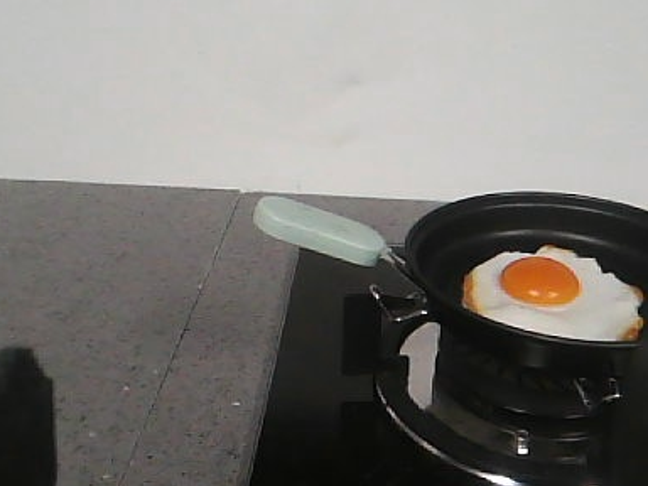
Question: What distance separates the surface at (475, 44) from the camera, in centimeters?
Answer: about 64.6 centimeters

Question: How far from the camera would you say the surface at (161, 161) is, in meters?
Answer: about 0.712 meters

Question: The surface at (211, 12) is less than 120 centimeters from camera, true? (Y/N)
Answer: Y

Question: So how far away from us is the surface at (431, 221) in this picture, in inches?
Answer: about 18.3 inches

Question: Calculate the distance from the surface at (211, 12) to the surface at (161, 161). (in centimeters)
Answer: about 13.7 centimeters

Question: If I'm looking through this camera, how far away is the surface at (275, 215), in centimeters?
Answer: about 39.0 centimeters

